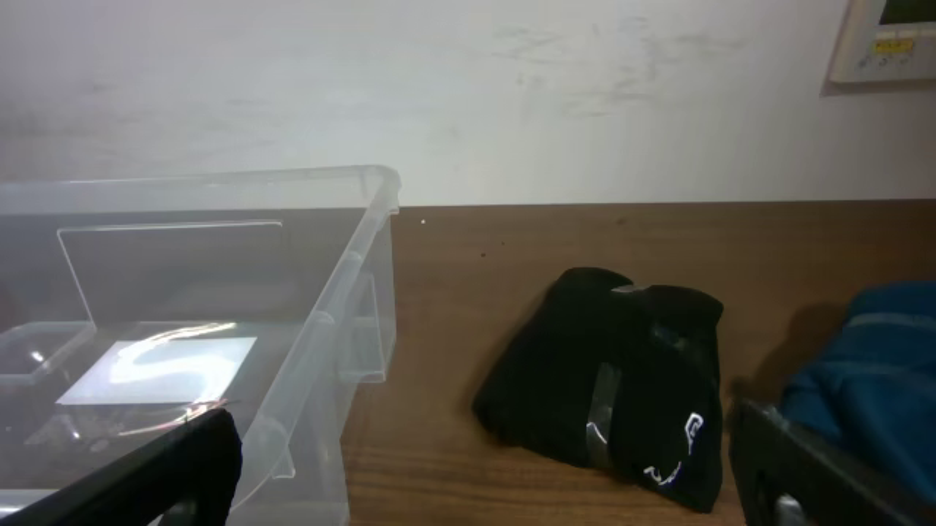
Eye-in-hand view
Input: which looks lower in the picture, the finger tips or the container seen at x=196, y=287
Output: The finger tips
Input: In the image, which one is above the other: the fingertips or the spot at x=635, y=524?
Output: The fingertips
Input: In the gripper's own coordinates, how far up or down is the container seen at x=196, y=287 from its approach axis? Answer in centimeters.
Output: 11.8 centimeters down
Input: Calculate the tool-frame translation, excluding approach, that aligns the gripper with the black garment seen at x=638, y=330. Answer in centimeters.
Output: 11.0 centimeters to the right; 9.4 centimeters down
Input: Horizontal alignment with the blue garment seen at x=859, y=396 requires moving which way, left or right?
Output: Right
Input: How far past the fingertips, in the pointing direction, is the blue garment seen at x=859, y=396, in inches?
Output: Roughly 4.8 inches
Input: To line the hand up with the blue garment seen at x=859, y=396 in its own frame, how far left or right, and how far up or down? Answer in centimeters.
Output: 20.3 centimeters to the right; 9.3 centimeters down
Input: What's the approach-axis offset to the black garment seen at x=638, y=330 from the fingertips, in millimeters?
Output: Roughly 185 millimeters
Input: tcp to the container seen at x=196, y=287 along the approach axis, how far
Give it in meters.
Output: Roughly 0.288 meters
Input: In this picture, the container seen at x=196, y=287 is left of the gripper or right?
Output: Left
